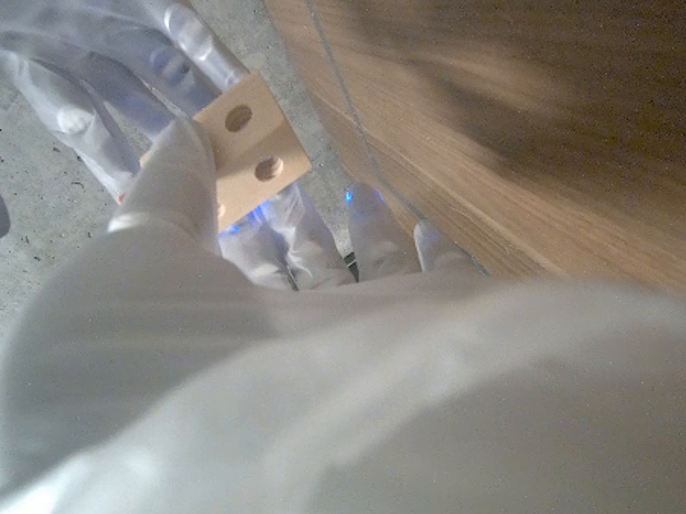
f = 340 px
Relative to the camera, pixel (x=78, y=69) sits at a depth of 16.3 cm.
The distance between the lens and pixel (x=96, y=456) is 4.3 cm.
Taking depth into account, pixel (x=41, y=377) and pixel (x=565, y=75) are 18.2 cm apart.
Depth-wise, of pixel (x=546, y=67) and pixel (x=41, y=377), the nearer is pixel (x=41, y=377).
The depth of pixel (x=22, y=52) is 15.0 cm.
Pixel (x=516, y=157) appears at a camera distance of 19.7 cm.
